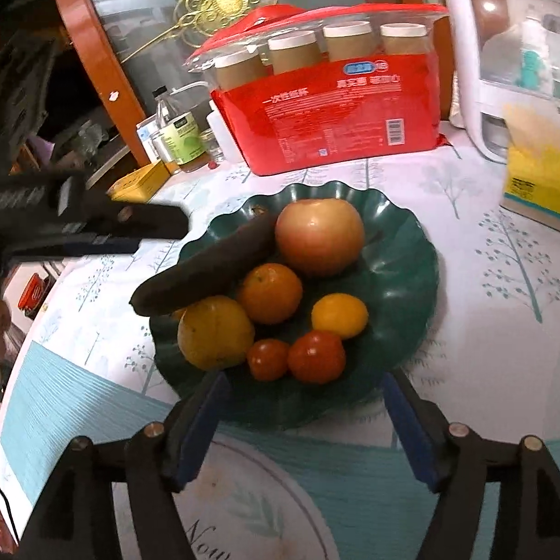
Operator: Before I do anything, I need to know how wide the tomato at 315,359 is.
Robot: My estimate is 3.4 cm.
Operator: So which is further, the tomato at 315,359 or the green plate?
Robot: The green plate.
